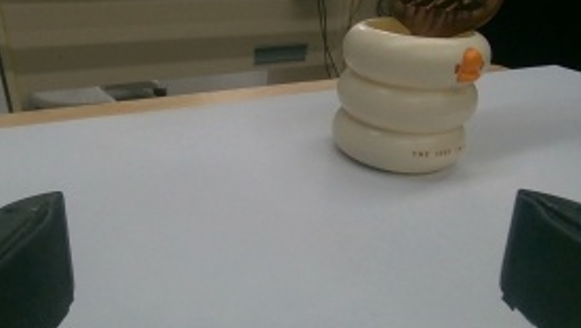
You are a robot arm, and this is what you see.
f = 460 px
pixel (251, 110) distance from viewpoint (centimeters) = 45.3
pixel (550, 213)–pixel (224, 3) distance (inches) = 59.6
